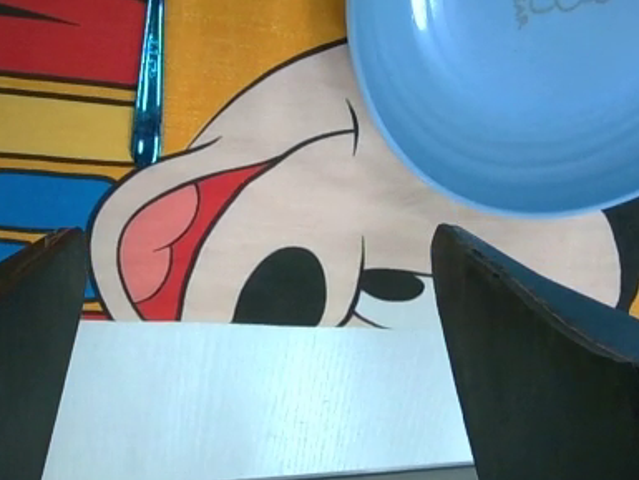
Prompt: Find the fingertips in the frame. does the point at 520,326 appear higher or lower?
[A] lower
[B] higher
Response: A

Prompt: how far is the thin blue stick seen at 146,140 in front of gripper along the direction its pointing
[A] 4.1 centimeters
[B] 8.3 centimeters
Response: B

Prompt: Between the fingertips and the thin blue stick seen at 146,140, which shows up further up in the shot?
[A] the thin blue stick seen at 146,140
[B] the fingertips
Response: A

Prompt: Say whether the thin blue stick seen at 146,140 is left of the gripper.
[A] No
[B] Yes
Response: B

